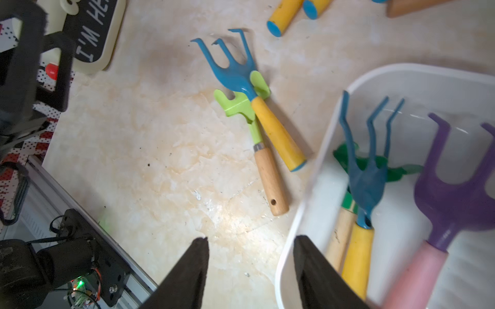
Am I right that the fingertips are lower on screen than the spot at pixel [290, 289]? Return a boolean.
false
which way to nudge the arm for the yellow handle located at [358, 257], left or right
right
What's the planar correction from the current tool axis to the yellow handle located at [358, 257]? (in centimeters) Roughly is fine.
right by 10cm and down by 7cm
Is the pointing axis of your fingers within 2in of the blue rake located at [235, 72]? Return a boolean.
false
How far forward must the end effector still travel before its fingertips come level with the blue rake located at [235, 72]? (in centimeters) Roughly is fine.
approximately 19cm
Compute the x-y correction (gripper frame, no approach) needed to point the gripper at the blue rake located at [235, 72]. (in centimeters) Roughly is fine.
left by 2cm and up by 7cm
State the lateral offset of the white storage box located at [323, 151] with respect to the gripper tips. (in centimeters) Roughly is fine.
right by 7cm
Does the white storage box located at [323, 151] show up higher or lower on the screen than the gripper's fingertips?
higher
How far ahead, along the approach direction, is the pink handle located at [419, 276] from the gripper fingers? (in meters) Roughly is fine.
approximately 0.03m
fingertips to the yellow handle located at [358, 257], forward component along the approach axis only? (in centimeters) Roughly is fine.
approximately 4cm
